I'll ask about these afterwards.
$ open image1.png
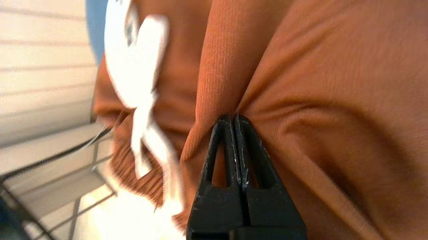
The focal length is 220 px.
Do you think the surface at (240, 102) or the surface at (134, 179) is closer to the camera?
The surface at (240, 102)
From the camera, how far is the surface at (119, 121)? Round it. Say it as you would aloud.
Twenty centimetres
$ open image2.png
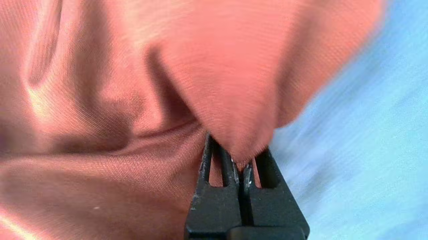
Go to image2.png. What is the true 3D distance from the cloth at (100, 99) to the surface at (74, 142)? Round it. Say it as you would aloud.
Three centimetres
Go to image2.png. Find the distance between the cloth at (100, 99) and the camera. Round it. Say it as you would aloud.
Eleven centimetres
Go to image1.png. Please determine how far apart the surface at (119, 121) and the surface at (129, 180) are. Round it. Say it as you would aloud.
Six centimetres
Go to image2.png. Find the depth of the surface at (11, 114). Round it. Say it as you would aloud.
Twelve centimetres
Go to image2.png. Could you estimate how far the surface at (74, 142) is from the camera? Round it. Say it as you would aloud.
Twelve centimetres
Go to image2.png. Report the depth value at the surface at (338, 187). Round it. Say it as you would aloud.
Thirteen centimetres
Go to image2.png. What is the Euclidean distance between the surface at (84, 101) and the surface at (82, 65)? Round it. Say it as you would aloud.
Two centimetres
